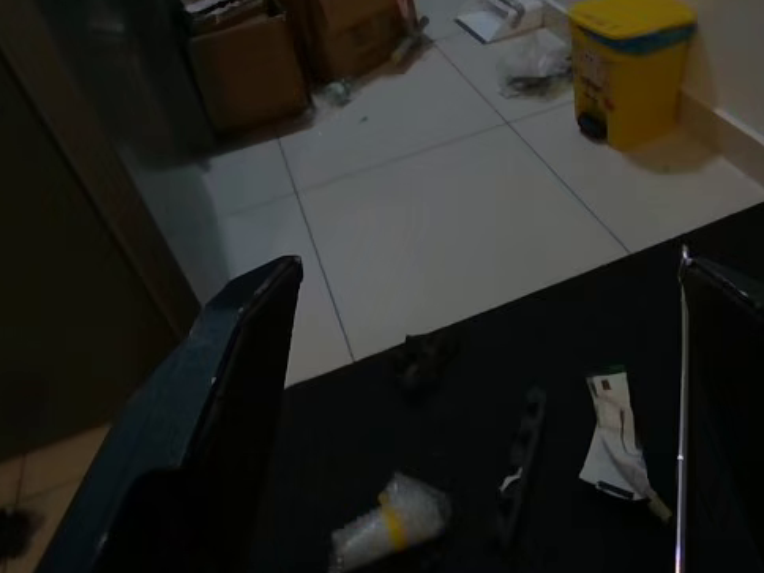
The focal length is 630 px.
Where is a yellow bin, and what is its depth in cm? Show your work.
Position in the image: (630, 65)
Opposite edges: (573, 75), (687, 66)
Apparent span = √((687 − 573)² + (75 − 66)²) = 114 px
Physical span ≈ 23.6 cm
Depth = focal length × physical span / apparent span = 630 × 23.6 / 114 = 130.4 cm
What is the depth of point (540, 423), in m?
0.889
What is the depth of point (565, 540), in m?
0.782
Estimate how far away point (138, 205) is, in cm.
79.3
